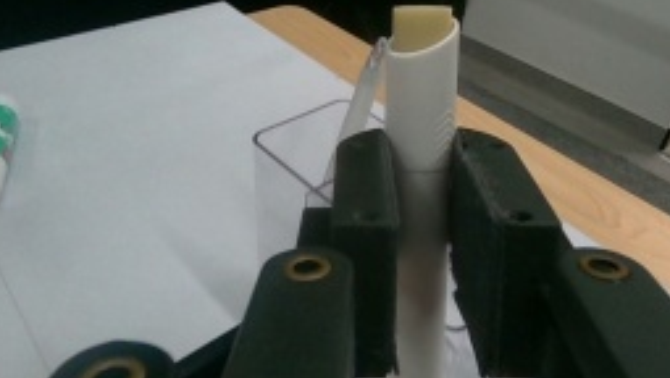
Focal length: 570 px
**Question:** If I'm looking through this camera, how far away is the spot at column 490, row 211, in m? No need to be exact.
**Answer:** 0.08 metres

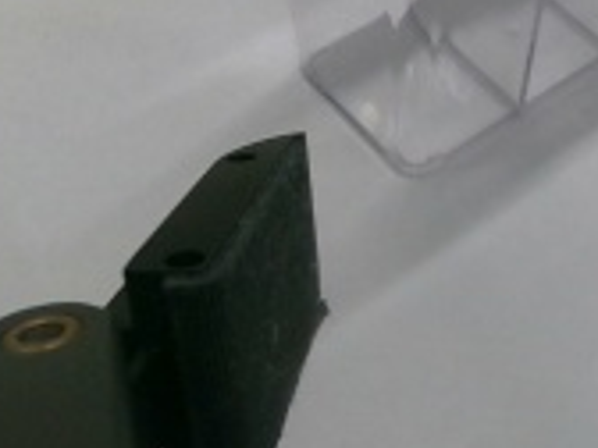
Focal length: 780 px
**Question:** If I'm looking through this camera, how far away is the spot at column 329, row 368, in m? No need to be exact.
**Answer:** 0.19 metres

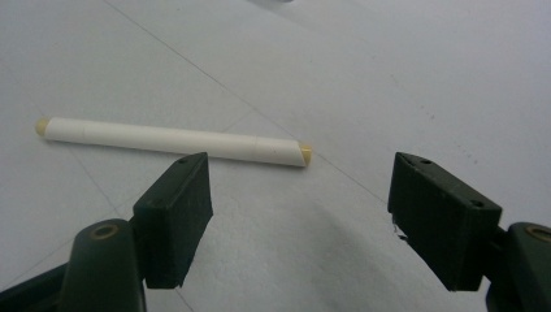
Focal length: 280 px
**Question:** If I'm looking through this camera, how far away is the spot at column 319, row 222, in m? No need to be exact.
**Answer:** 0.13 metres

